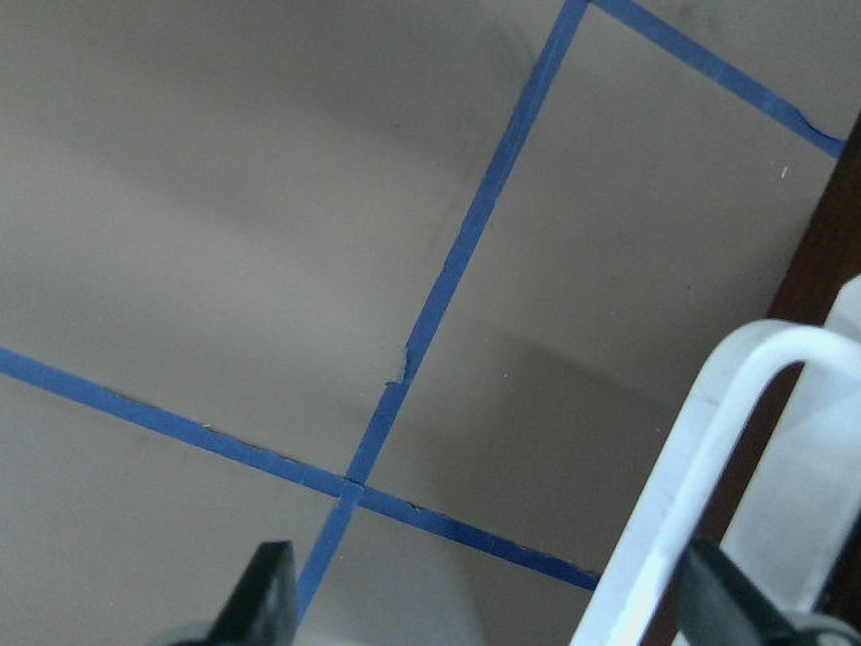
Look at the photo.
The white bar handle at (698, 458): how far above or below the gripper axis, as the wrist camera sees it? Report lengths in centimetres. Tell me briefly.
Answer:
Nudge it 2.7 cm up.
Is the target, the white bar handle at (698, 458), left or right of where the fingers are? Tell me briefly.
Answer:
Confirmed: right.
What's the depth of the white bar handle at (698, 458) in this frame? Report lengths in centimetres. Tell me briefly.
Answer:
About 15.1 cm from the camera.
